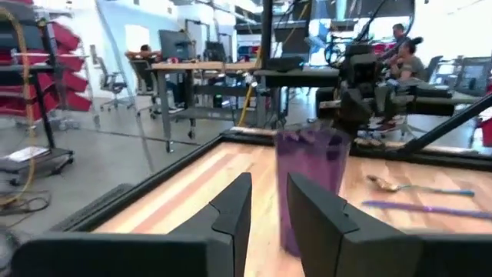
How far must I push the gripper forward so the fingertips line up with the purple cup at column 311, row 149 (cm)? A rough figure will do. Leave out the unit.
15

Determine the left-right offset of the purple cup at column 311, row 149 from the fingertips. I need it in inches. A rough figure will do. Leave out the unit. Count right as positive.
2

